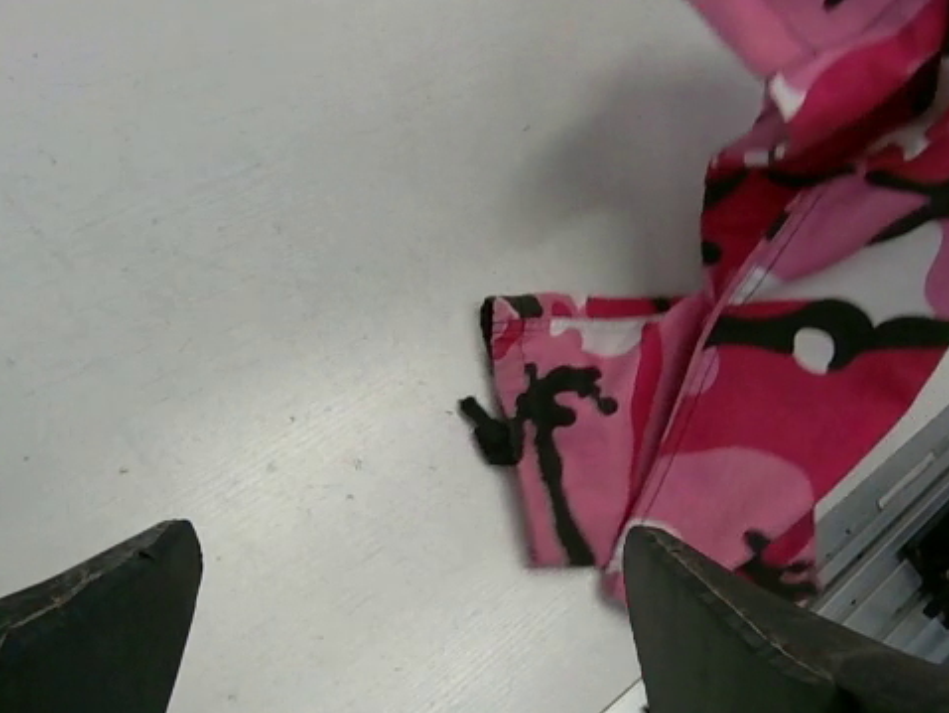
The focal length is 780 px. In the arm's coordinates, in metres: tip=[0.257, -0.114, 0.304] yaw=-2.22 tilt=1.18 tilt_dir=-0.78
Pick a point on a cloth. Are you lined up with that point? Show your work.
Cloth: at (916, 140)
Where the gripper would land if it went straight down: (259, 626)
Gap right in the image ≈ 0.305 m
Gap up in the image ≈ 0.249 m
Image right, in the arm's axes = (cos(yaw), sin(yaw)) = (cos(-2.22), sin(-2.22)) = (-0.605, -0.797)
Image up, in the arm's axes = (-sin(yaw), cos(yaw)) = (0.797, -0.605)
Move = gap right × image right + gap up × image up = 0.305 × (-0.605, -0.797) + 0.249 × (0.797, -0.605) = (0.014, -0.394) m
Target = tip + move = (0.257, -0.114) + (0.014, -0.394) = (0.271, -0.508) m
Length of the move = √(0.014² + (-0.394)²) = 0.394 m
Lined up (within 0.02 m)? 0.394 ≥ 0.02, so no
